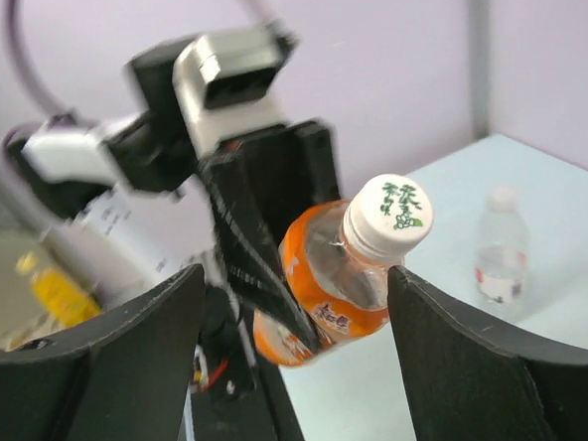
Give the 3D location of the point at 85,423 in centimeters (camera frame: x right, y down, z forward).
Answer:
(-3.7, 3.6, 6.7)

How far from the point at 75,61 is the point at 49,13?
7.4 cm

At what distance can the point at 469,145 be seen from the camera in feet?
3.383

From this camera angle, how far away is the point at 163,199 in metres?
0.843

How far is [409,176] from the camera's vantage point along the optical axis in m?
0.938

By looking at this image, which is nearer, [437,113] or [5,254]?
[5,254]

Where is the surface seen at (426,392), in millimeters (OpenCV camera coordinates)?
(35, 46, 102)

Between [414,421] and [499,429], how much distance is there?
0.052 m

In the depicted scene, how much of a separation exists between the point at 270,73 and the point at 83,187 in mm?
398

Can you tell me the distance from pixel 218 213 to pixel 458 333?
0.569 feet

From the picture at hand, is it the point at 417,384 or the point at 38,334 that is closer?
the point at 417,384

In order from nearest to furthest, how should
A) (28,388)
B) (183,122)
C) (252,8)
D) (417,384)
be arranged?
(28,388), (417,384), (183,122), (252,8)

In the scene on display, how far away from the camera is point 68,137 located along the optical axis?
40.4 cm

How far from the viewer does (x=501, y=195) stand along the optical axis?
44.6cm

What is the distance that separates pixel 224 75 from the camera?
0.639 ft

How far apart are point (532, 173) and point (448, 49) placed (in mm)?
335

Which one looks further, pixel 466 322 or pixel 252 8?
pixel 252 8

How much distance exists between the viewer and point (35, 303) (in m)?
0.883

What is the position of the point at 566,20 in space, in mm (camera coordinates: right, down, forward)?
(483, -354, 682)

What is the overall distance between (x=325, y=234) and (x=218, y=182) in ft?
0.246

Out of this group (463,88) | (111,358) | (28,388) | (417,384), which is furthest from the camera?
(463,88)

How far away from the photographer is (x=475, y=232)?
0.723 m

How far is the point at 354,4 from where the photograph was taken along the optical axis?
2.522ft
